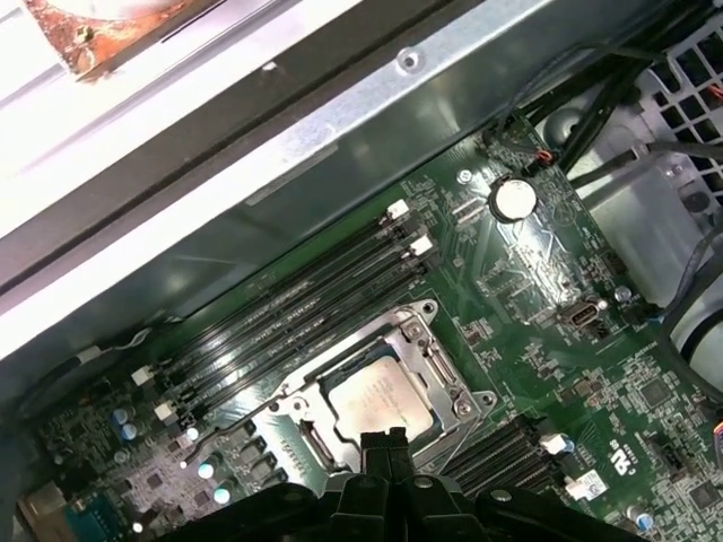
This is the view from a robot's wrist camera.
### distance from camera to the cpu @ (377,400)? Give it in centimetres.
I'd estimate 22.1 centimetres.

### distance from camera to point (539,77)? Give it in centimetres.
I'd estimate 19.0 centimetres.

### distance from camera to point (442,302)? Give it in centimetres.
I'd estimate 23.0 centimetres.

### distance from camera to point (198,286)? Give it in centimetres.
I'd estimate 18.8 centimetres.

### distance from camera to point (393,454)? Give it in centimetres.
I'd estimate 13.9 centimetres.

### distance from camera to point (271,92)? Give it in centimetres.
I'd estimate 7.9 centimetres.

